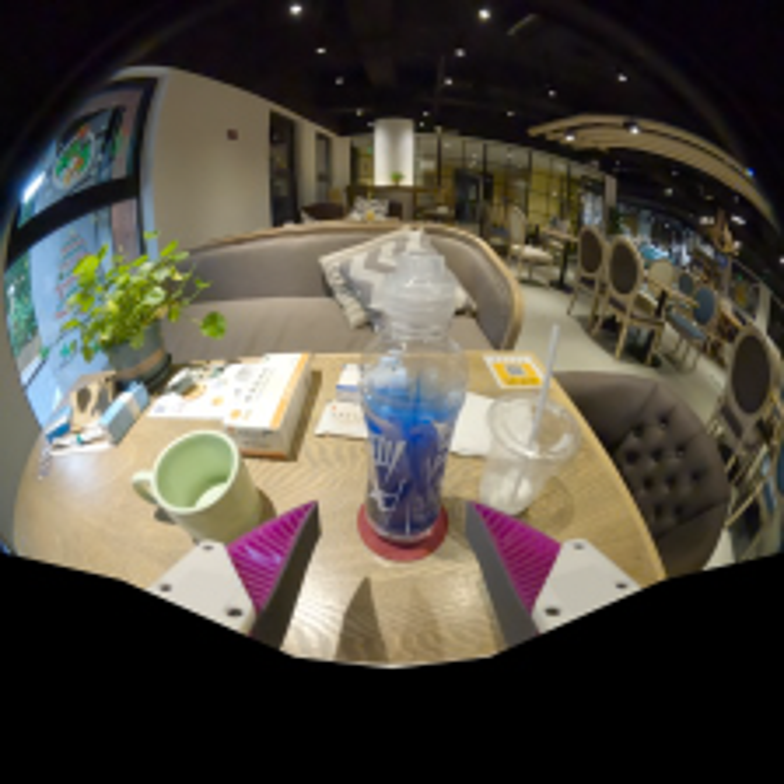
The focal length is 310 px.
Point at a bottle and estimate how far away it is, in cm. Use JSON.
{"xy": [414, 376], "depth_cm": 15.0}
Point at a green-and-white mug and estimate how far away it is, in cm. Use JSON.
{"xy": [201, 481], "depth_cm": 27.9}
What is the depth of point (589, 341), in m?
2.285
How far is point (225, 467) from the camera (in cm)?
28.6
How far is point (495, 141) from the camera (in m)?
4.033
